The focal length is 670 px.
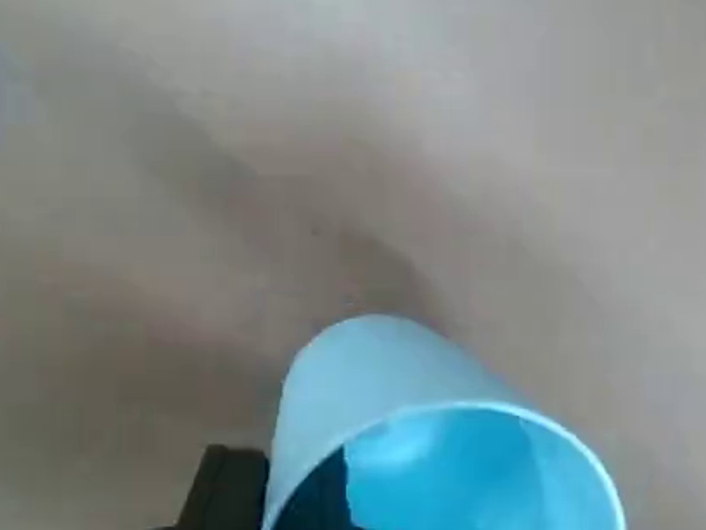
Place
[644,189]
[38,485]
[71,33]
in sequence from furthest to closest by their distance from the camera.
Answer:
[38,485]
[644,189]
[71,33]

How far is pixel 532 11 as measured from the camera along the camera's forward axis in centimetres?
26.3

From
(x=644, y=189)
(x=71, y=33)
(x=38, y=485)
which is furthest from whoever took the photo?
(x=38, y=485)

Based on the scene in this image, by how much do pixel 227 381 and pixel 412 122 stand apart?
140 mm

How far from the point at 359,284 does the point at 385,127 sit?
68 millimetres

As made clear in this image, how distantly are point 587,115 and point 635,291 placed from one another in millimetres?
79

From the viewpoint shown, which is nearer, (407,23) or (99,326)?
(407,23)

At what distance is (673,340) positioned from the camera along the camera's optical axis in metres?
0.300

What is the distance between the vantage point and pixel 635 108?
273 mm

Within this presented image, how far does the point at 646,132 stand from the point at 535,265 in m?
0.069

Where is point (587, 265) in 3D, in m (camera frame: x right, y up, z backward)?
(0.099, 0.000, -0.290)

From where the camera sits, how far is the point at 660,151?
0.912 feet

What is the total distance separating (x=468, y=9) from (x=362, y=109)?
0.182 feet

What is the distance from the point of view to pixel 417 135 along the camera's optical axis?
10.81 inches

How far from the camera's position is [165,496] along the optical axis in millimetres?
316

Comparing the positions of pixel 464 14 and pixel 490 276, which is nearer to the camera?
pixel 464 14

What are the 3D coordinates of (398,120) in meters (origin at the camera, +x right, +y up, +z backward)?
(0.018, 0.058, -0.273)

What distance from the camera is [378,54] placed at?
0.266 meters

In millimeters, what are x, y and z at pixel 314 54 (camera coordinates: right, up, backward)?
(-16, 83, -265)

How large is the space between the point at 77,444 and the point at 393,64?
0.224 metres

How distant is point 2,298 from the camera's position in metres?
0.289

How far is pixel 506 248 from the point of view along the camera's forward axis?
0.944 feet
